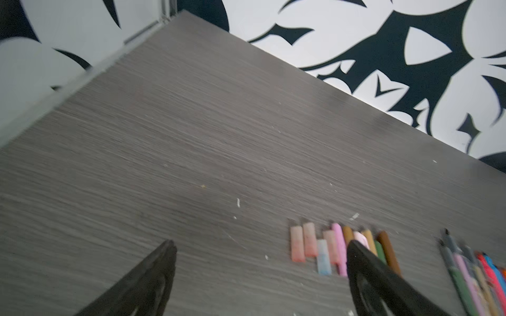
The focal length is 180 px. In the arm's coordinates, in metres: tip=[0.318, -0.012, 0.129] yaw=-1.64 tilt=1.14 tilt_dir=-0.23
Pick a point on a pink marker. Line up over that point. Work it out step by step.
Pink marker: pixel (340, 237)
Where the gripper would land: (219, 273)
Gap right in the picture ≈ 0.156 m
Gap up in the picture ≈ 0.041 m
Picture right, in the arm's axes = (cos(yaw), sin(yaw)) = (cos(-1.64), sin(-1.64)) = (-0.069, -0.998)
Picture up, in the arm's axes = (-sin(yaw), cos(yaw)) = (0.998, -0.069)
Move = gap right × picture right + gap up × picture up = 0.156 × (-0.069, -0.998) + 0.041 × (0.998, -0.069) = (0.030, -0.159) m
Goal = tip + move = (0.318, -0.012) + (0.030, -0.159) = (0.348, -0.171) m
Distance to move = √(0.030² + (-0.159)²) = 0.162 m
Lined up before the move (within 0.02 m)? 0.162 ≥ 0.02, so no
